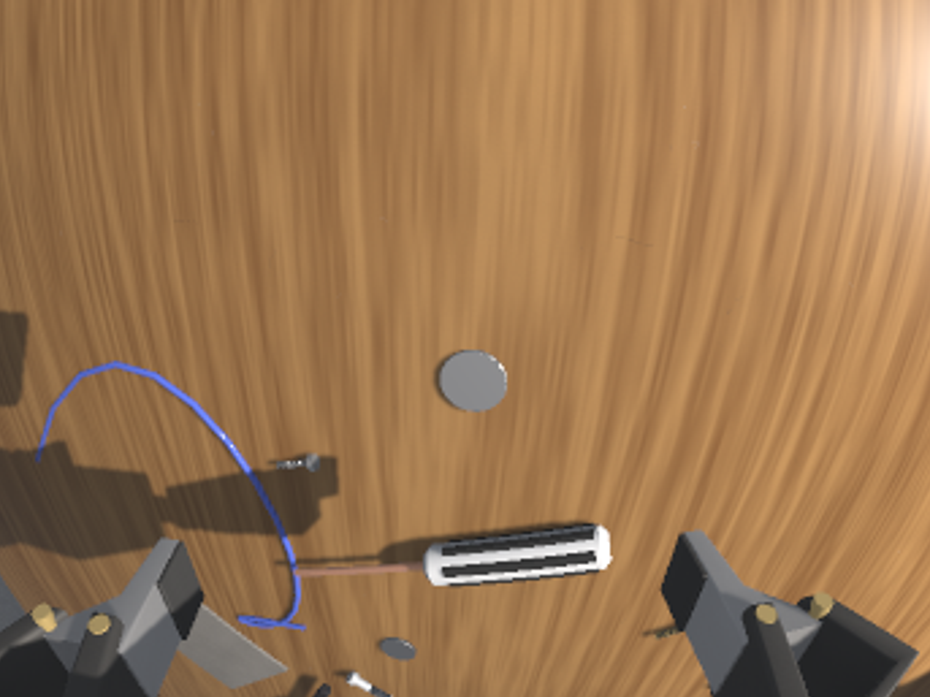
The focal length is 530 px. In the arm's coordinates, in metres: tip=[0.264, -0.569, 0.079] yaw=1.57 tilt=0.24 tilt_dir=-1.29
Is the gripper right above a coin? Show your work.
Coin: at (473, 381)
Where the gripper would land: (487, 386)
Gap right in the image ≈ -0.005 m
Gap up in the image ≈ 0.002 m
Image right, in the arm's axes = (cos(yaw), sin(yaw)) = (cos(1.57), sin(1.57)) = (0.001, 1.000)
Image up, in the arm's axes = (-sin(yaw), cos(yaw)) = (-1.000, 0.001)
Move = gap right × image right + gap up × image up = -0.005 × (0.001, 1.000) + 0.002 × (-1.000, 0.001) = (-0.002, -0.005) m
New position = tip + move = (0.264, -0.569) + (-0.002, -0.005) = (0.262, -0.574) m
Length of the move = √((-0.002)² + (-0.005)²) = 0.005 m
Lined up (within 0.02 m)? 0.005 < 0.02, so yes
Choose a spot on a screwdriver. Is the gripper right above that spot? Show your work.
Screwdriver: at (502, 557)
Where the gripper would land: (487, 386)
Gap right in the image ≈ 0.012 m
Gap up in the image ≈ -0.068 m
Image right, in the arm's axes = (cos(yaw), sin(yaw)) = (cos(1.57), sin(1.57)) = (0.001, 1.000)
Image up, in the arm's axes = (-sin(yaw), cos(yaw)) = (-1.000, 0.001)
Move = gap right × image right + gap up × image up = 0.012 × (0.001, 1.000) + (-0.068) × (-1.000, 0.001) = (0.068, 0.012) m
New position = tip + move = (0.264, -0.569) + (0.068, 0.012) = (0.332, -0.557) m
Length of the move = √(0.068² + 0.012²) = 0.069 m
Lined up (within 0.02 m)? 0.069 ≥ 0.02, so no
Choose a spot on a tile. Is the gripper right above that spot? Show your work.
Tile: at (226, 652)
Where the gripper would land: (487, 386)
Gap right in the image ≈ -0.176 m
Gap up in the image ≈ -0.236 m
Image right, in the arm's axes = (cos(yaw), sin(yaw)) = (cos(1.57), sin(1.57)) = (0.001, 1.000)
Image up, in the arm's axes = (-sin(yaw), cos(yaw)) = (-1.000, 0.001)
Move = gap right × image right + gap up × image up = -0.176 × (0.001, 1.000) + (-0.236) × (-1.000, 0.001) = (0.236, -0.176) m
New position = tip + move = (0.264, -0.569) + (0.236, -0.176) = (0.500, -0.745) m
Length of the move = √(0.236² + (-0.176)²) = 0.294 m
Lined up (within 0.02 m)? 0.294 ≥ 0.02, so no
